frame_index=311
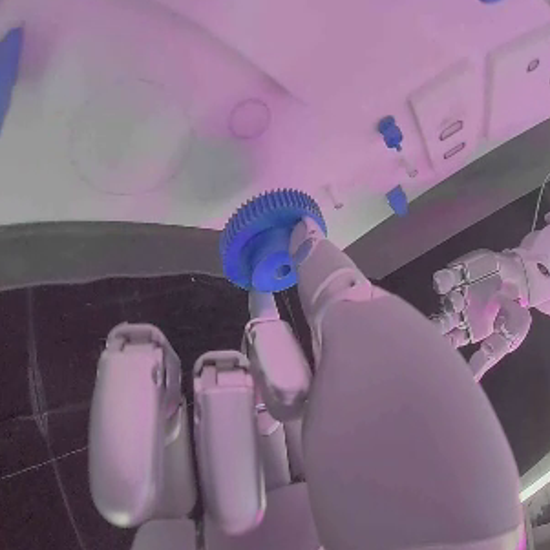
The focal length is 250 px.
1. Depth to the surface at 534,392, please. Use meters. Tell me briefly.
Depth: 0.663 m.
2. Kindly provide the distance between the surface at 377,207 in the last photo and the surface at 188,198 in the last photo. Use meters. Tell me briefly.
I get 0.223 m.
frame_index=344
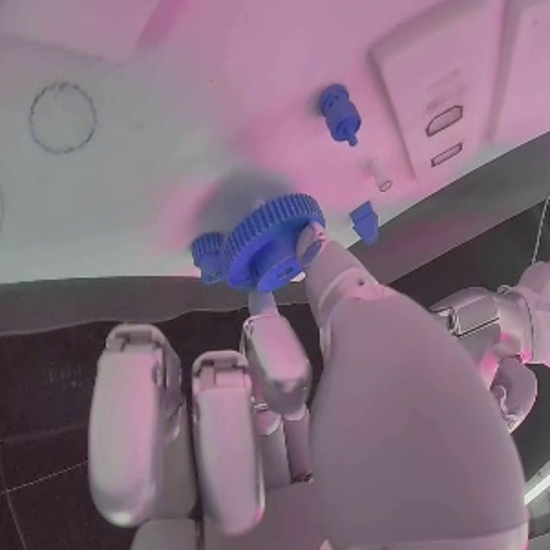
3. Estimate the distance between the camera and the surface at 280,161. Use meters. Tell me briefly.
Maybe 0.129 m.
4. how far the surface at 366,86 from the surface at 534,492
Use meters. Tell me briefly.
Just about 2.738 m.
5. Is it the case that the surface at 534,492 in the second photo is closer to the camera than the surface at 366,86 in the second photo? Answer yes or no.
no
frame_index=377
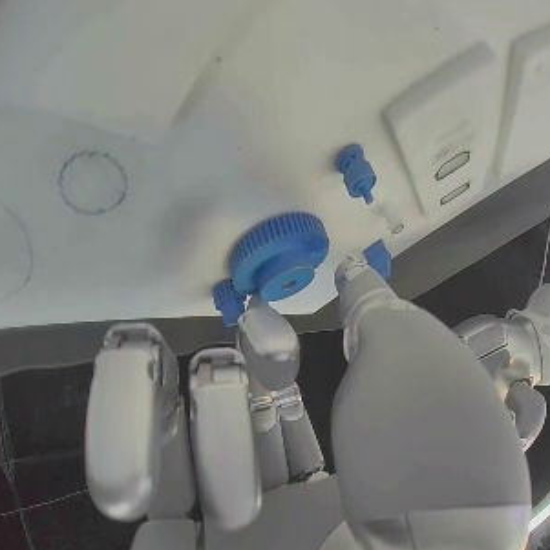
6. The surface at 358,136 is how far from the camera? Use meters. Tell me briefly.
About 0.101 m.
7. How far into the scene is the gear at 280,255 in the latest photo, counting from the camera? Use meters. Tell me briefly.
Roughly 0.134 m from the viewpoint.
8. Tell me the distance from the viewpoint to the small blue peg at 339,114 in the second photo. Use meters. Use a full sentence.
The small blue peg at 339,114 in the second photo sits about 0.095 m away.
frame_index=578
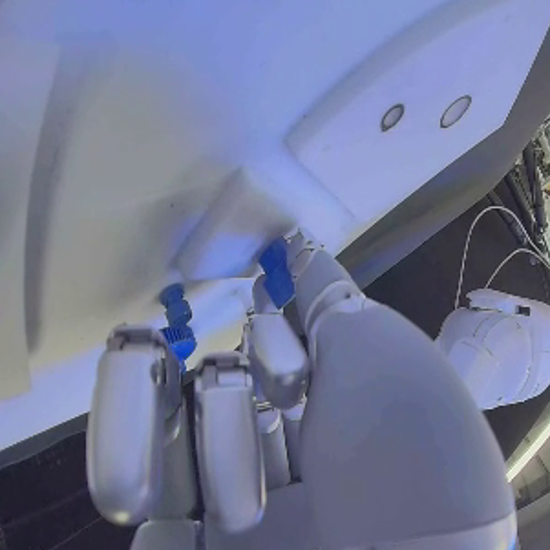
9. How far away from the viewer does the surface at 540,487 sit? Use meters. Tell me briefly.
Close to 1.213 m.
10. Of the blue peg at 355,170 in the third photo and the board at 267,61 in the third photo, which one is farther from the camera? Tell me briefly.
The blue peg is the more distant one.
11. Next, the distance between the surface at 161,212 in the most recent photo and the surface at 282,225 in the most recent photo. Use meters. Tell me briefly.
Around 0.063 m, point to point.
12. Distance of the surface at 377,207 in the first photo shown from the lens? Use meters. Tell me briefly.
The depth is 0.292 m.
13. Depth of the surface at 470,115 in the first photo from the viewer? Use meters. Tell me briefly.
It's roughly 0.158 m from the lens.
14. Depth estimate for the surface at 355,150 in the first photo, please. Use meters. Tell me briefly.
Estimated at 0.188 m.
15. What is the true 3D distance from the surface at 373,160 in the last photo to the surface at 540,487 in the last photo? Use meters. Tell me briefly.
It comes to 3.639 m.
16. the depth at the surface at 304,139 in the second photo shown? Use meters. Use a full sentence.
The camera is 0.120 m from the surface at 304,139 in the second photo shown.
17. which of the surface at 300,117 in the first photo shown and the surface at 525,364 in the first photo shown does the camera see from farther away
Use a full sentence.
My answer is the surface at 525,364 in the first photo shown.
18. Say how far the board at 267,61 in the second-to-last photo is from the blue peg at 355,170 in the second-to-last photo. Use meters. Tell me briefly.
I'd say 0.055 m.
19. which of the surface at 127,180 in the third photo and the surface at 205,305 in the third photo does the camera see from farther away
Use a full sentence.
It would be the surface at 205,305 in the third photo.
